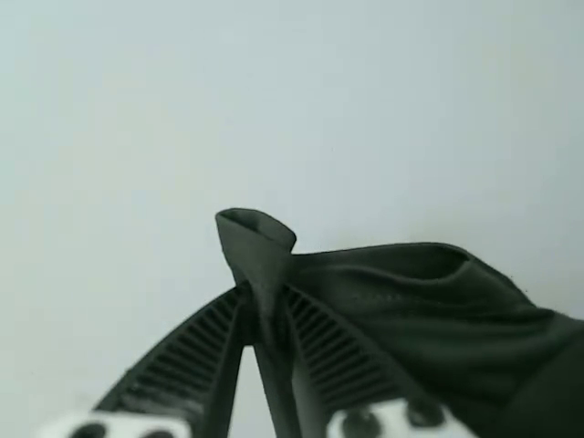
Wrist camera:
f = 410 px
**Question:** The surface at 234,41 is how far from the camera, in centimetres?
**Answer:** 29.6 cm.

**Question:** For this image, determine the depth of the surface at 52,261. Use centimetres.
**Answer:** 29.2 cm.

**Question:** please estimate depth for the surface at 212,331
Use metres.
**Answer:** 0.104 m.

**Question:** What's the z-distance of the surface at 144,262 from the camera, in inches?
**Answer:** 11.8 in.

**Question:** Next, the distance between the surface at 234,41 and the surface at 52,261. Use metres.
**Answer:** 0.203 m.

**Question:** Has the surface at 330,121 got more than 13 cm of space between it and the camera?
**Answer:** Yes.

